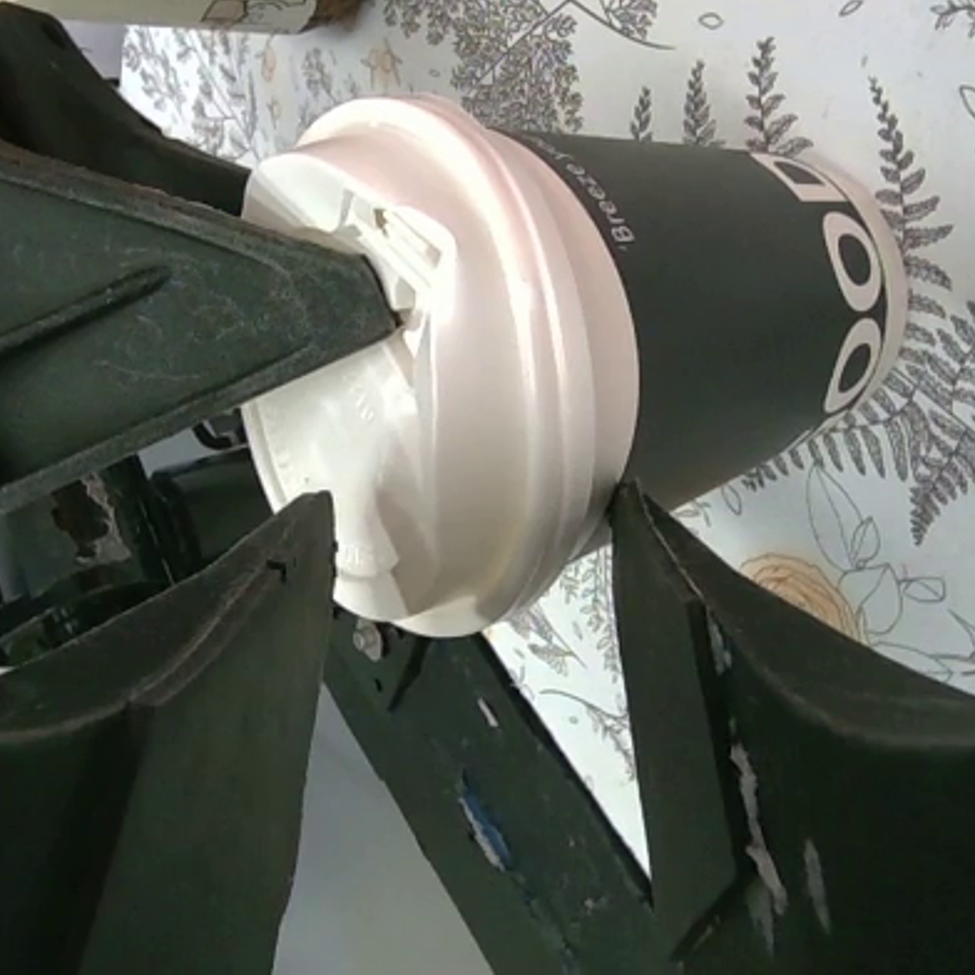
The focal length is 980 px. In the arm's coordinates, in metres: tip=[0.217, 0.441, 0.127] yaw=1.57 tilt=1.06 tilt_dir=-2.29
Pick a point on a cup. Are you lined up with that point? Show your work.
Cup: pixel (655, 314)
Spot straight below the gripper: (471, 514)
Gap right in the picture ≈ 0.013 m
Gap up in the picture ≈ 0.030 m
Picture right, in the arm's axes = (cos(yaw), sin(yaw)) = (cos(1.57), sin(1.57)) = (0.001, 1.000)
Picture up, in the arm's axes = (-sin(yaw), cos(yaw)) = (-1.000, 0.001)
Move = gap right * picture right + gap up * picture up = 0.013 * (0.001, 1.000) + 0.030 * (-1.000, 0.001) = (-0.030, 0.013) m
Target = tip + move = (0.217, 0.441) + (-0.030, 0.013) = (0.187, 0.454) m
Distance to move = sqrt((-0.030)^2 + 0.013^2) = 0.033 m
Lined up (within 0.02 m)? 0.033 >= 0.02, so no
